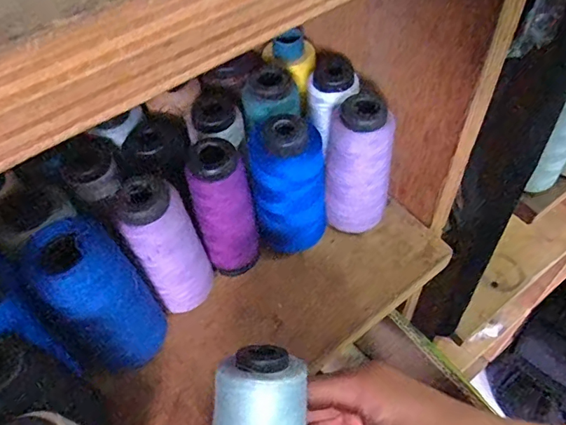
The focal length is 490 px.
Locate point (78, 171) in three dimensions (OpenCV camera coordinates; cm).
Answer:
(-13.2, -2.6, 31.3)

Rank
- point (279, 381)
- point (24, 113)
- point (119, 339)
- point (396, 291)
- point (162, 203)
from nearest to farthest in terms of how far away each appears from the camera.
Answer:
point (24, 113) < point (279, 381) < point (162, 203) < point (119, 339) < point (396, 291)

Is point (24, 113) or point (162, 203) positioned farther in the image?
point (162, 203)

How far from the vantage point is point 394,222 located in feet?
1.350

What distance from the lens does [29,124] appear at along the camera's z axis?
100 mm

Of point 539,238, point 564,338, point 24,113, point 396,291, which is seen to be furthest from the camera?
point 564,338

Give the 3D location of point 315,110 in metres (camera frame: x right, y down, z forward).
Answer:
(0.025, -0.077, 0.367)

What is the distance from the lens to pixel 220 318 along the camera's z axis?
36.2 centimetres

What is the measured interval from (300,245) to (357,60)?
14.7 cm

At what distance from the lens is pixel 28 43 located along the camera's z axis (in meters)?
0.098

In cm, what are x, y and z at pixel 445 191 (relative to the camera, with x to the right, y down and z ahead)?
(12.3, -1.6, 36.9)

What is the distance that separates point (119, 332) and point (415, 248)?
0.764 ft

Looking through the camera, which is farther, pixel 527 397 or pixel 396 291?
pixel 527 397

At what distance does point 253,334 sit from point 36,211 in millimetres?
170

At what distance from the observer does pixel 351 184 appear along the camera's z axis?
0.357 m

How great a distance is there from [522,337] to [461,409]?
1096mm

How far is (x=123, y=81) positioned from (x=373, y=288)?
30.2cm

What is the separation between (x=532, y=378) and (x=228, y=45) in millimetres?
1314

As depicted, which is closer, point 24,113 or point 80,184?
point 24,113

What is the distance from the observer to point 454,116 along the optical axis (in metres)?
0.319

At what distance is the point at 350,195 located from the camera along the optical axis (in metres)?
0.366

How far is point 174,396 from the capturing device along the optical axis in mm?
331

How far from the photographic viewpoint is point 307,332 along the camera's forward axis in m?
0.363
